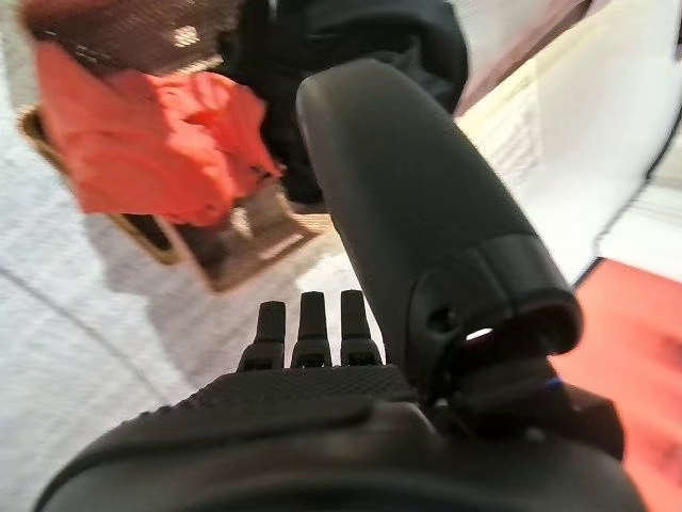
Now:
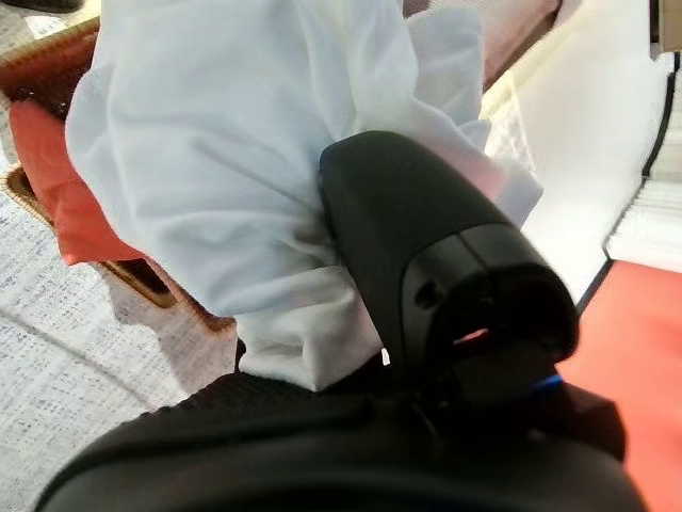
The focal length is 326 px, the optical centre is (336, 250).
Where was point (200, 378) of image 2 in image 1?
[195, 335]
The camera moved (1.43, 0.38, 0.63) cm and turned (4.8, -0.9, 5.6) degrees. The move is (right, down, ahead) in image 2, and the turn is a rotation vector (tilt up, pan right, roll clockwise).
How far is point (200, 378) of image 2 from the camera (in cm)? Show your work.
Same point in image 1: (195, 335)
Lens distortion: small
Corrected for the turn = (195, 335) rotated by (-4.8, 0.9, -5.6) degrees = (208, 378)
Parallax in x = 208 - 200 = 8 px, too small to triangulate
Estimated depth ≈ 73.9 cm
